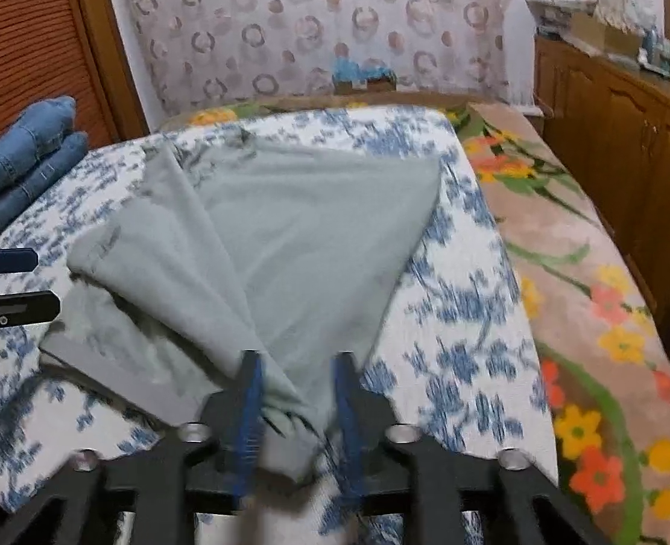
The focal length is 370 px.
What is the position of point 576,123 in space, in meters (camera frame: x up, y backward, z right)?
(0.578, -1.179, 0.984)

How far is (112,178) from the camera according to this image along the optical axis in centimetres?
27.6

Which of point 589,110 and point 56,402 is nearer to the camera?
point 56,402

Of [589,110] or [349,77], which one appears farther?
[349,77]

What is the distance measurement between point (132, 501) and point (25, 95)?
1.101 m

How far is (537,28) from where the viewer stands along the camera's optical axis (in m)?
1.321

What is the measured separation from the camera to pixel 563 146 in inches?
52.02

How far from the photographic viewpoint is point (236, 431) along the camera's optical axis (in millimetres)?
77

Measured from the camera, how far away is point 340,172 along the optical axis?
0.682 ft

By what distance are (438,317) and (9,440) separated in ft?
0.633

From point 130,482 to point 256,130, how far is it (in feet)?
0.888

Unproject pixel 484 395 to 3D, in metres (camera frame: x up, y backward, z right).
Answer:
(-0.042, -0.117, 0.052)

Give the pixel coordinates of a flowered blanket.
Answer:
[602, 310]

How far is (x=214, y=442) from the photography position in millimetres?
73

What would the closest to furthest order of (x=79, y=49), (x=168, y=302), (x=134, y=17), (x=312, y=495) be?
(x=312, y=495), (x=168, y=302), (x=79, y=49), (x=134, y=17)

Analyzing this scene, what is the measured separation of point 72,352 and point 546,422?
0.182 meters

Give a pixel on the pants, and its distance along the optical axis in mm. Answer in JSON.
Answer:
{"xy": [301, 248], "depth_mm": 162}

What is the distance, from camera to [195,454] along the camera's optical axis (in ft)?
0.227

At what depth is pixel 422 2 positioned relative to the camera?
1337 millimetres
